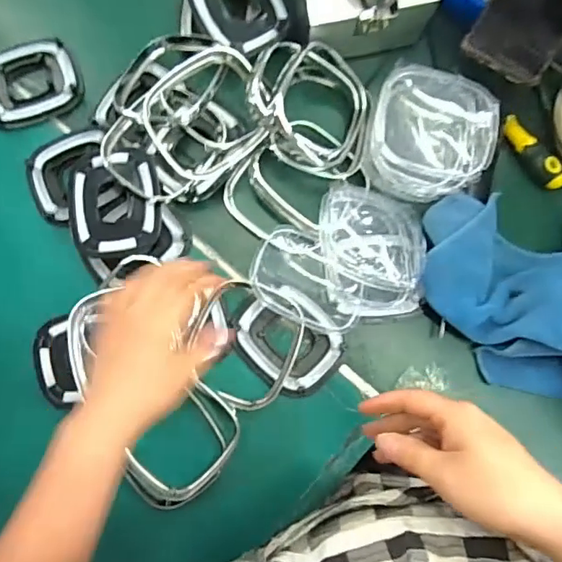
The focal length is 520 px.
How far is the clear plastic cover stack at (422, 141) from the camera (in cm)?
49.6
